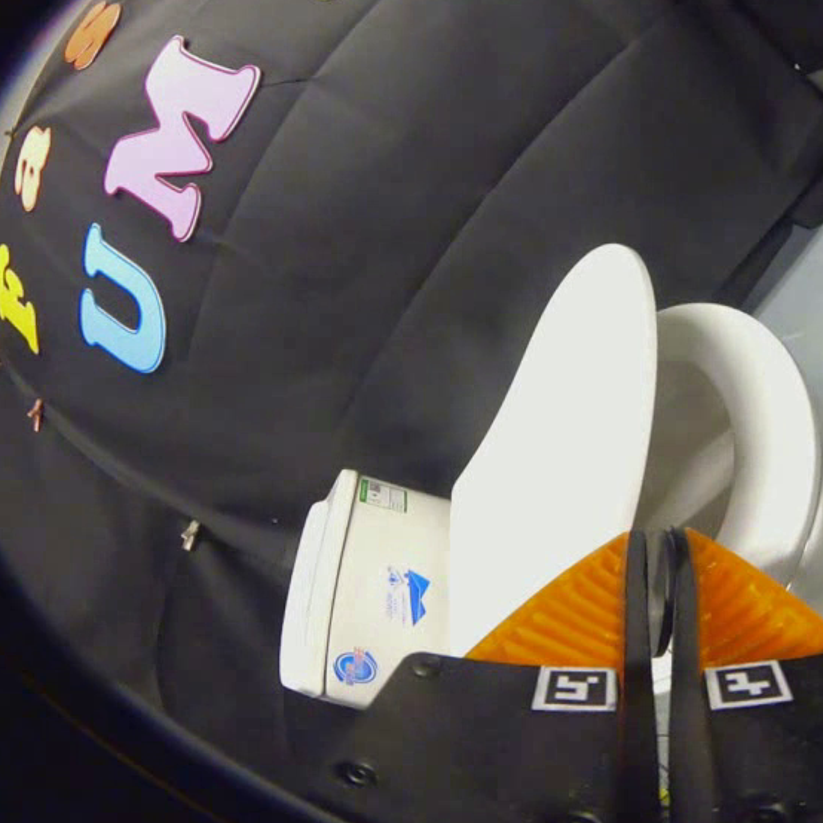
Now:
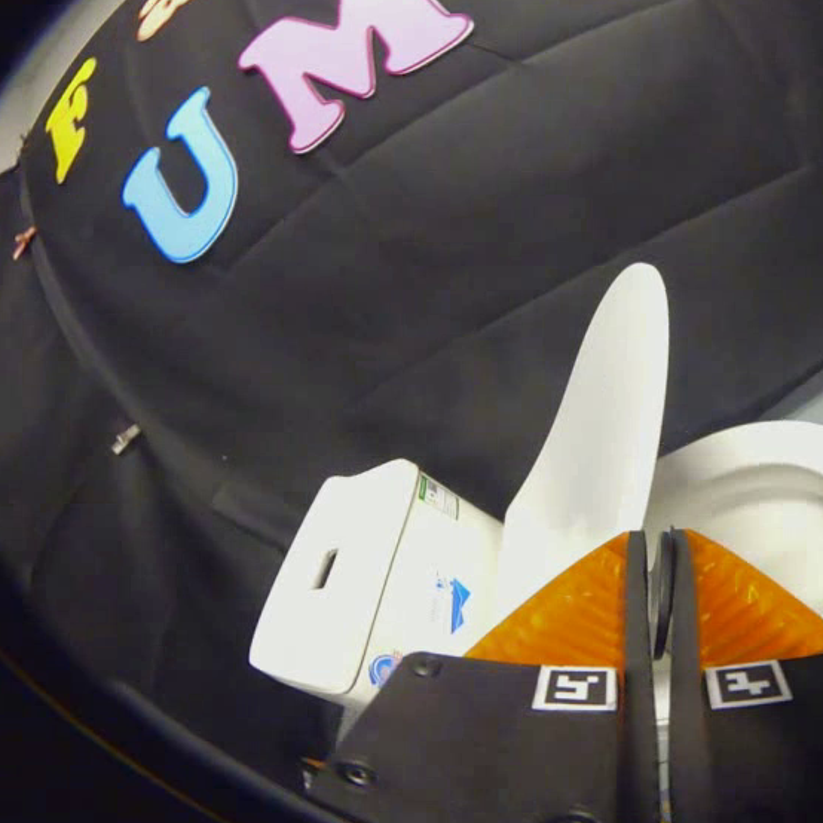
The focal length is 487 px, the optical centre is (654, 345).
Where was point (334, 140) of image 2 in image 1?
[205, 216]
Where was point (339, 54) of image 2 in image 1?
[172, 146]
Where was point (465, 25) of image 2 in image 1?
[254, 73]
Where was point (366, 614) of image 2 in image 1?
[325, 617]
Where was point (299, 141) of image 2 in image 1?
[180, 231]
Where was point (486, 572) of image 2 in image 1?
[440, 558]
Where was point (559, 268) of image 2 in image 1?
[435, 238]
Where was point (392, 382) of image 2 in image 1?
[358, 399]
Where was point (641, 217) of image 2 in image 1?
[487, 159]
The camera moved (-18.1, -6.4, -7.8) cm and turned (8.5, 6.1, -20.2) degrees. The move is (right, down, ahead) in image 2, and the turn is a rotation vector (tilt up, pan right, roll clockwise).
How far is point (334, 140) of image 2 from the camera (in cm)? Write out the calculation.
In image 1: (205, 216)
Lens distortion: too large to triangulate
Depth by eye ≈ 56.4 cm
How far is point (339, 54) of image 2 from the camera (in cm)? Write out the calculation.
In image 1: (172, 146)
Lens distortion: too large to triangulate
Depth by eye ≈ 49.2 cm
